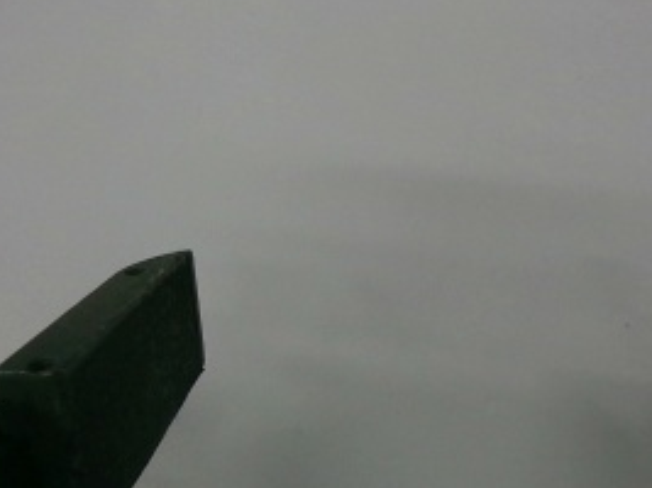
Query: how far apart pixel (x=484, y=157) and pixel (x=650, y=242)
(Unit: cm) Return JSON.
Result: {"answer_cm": 5}
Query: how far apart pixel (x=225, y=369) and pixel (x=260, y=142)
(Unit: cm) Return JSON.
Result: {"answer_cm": 8}
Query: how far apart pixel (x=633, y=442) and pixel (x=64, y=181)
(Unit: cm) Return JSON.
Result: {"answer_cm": 17}
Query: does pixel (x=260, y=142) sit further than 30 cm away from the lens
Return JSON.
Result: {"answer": false}
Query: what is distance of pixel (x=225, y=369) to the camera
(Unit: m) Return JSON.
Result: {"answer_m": 0.12}
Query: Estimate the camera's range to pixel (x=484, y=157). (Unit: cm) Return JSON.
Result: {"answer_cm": 15}
